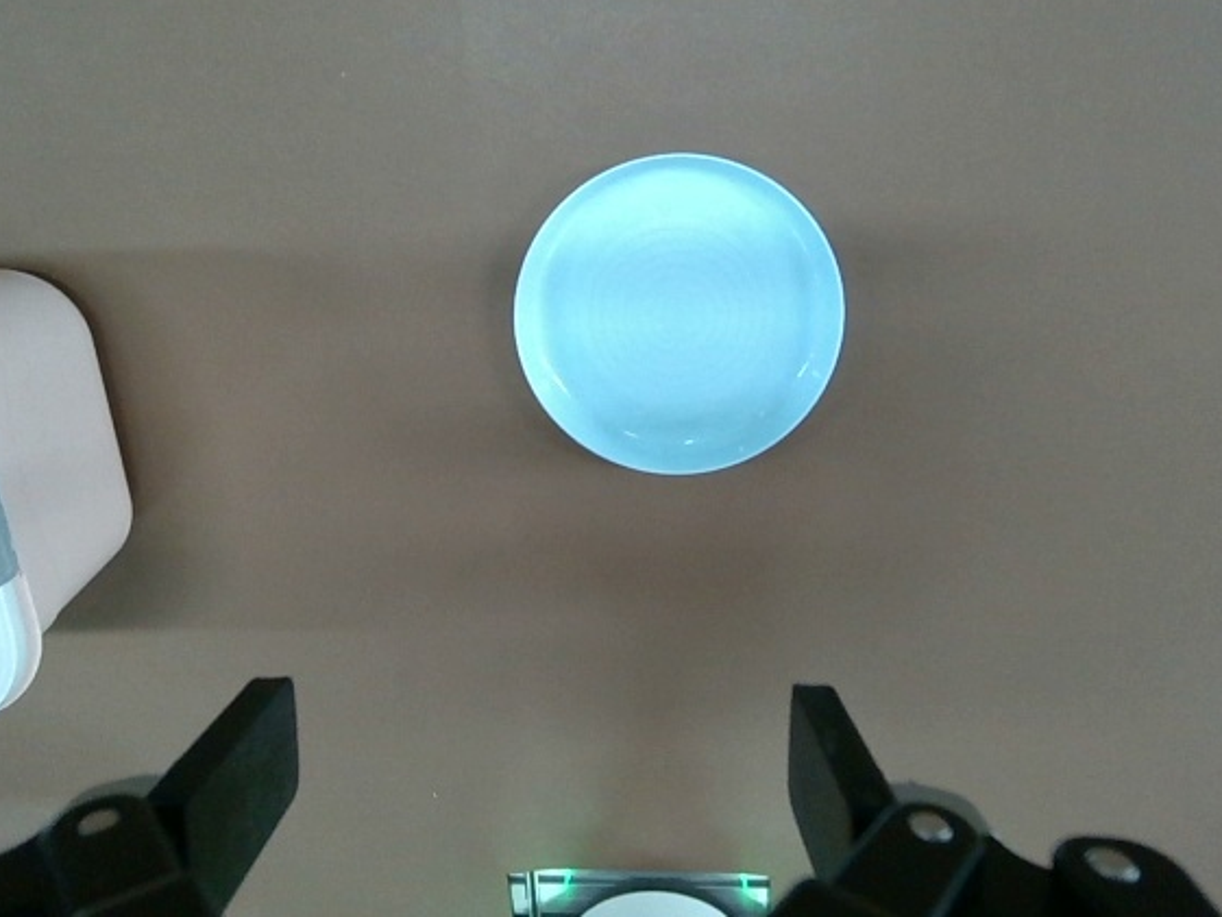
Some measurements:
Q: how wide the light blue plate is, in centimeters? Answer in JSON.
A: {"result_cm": 18.4}
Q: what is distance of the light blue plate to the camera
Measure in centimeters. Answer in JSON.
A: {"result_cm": 47.9}
